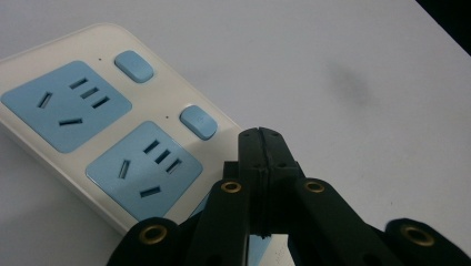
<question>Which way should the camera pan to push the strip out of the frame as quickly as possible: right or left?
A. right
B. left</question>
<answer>A</answer>
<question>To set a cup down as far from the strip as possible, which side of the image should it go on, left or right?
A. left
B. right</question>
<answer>B</answer>
